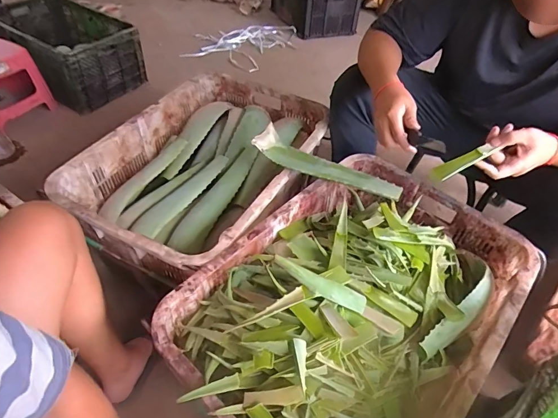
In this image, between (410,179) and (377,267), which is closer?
(377,267)

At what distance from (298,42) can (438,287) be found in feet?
6.444

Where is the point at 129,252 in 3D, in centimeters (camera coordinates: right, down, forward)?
(-34.1, 10.0, 85.1)

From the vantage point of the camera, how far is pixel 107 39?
162.9cm

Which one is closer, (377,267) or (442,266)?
(377,267)

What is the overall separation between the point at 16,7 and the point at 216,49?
3.218 ft

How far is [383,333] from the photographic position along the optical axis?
0.632m

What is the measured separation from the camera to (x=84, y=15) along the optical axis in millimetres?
1847

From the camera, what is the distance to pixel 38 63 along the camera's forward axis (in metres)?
1.597

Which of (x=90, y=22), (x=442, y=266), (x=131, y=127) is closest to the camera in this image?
(x=442, y=266)

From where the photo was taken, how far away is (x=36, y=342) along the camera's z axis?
0.357 m

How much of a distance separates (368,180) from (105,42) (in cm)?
139.9

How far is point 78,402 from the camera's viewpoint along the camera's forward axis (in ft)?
1.428

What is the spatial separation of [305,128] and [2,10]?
1.735 metres

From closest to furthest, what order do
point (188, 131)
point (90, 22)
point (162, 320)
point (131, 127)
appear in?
point (162, 320), point (131, 127), point (188, 131), point (90, 22)

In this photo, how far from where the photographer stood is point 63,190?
90.3 cm

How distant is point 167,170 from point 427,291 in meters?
0.746

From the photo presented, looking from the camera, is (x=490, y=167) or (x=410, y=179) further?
(x=410, y=179)

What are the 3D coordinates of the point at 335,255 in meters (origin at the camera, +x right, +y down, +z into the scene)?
(0.110, 0.091, 0.737)

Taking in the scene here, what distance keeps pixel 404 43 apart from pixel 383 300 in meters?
0.630

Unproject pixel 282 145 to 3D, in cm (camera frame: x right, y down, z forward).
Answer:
(0.8, -15.8, 94.2)

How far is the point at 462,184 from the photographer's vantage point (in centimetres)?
134.5

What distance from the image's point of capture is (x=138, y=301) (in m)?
1.013
